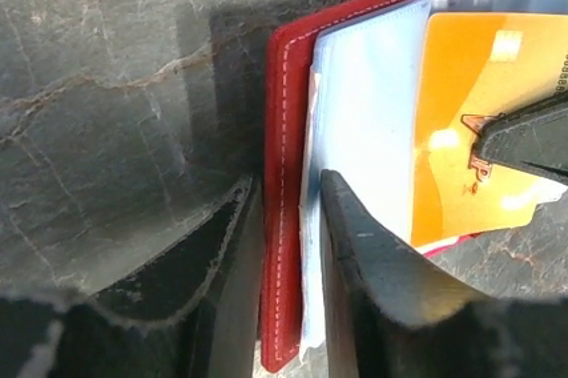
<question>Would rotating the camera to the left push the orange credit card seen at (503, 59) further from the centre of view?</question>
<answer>Yes</answer>
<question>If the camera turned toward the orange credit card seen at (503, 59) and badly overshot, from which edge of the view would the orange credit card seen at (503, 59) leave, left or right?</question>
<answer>Left</answer>
